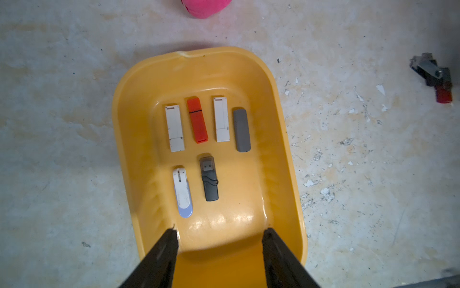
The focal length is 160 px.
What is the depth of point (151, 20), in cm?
21.8
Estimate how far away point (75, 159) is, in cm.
20.2
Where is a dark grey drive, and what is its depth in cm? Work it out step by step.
Location: (209, 181)
Opposite edges: (206, 157), (213, 200)
Apparent span = sqrt((213 - 206)^2 + (200 - 157)^2) = 44 px
Physical span: about 5.5 cm
Distance from the camera = focal length * physical span / apparent span = 160 * 5.5 / 44 = 20.0 cm
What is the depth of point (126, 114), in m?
0.164
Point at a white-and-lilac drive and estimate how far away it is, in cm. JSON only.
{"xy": [182, 191], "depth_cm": 20.5}
